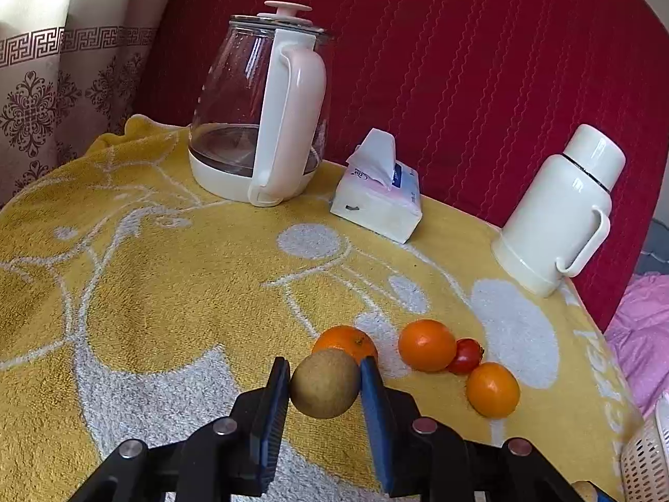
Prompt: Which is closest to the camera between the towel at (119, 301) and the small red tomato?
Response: the towel

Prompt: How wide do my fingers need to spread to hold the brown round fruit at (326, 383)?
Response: around 0.030 meters

